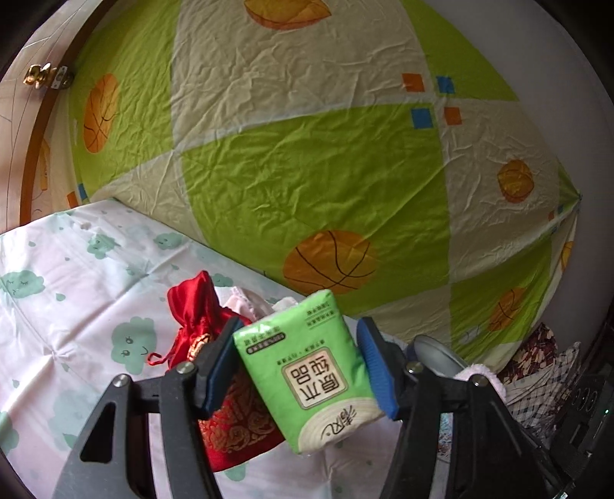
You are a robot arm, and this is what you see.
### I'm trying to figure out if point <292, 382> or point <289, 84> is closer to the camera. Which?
Point <292, 382> sits closer.

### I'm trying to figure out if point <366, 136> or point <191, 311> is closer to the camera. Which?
Point <191, 311> sits closer.

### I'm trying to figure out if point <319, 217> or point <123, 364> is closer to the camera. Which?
Point <123, 364> sits closer.

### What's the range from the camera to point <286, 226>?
Somewhere near 35.7 centimetres.

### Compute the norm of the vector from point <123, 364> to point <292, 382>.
It comes to 15.7 centimetres.

